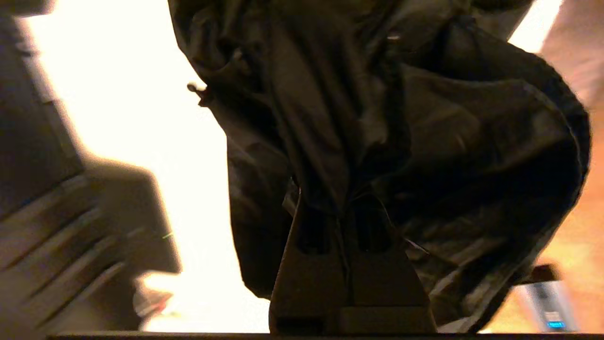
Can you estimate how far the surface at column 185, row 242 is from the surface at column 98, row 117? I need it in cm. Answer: approximately 18.9cm
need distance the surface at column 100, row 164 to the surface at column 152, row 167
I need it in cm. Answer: approximately 7.8cm
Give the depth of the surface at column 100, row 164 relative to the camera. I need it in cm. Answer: approximately 38.2cm
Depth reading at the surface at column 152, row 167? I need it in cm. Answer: approximately 36.2cm
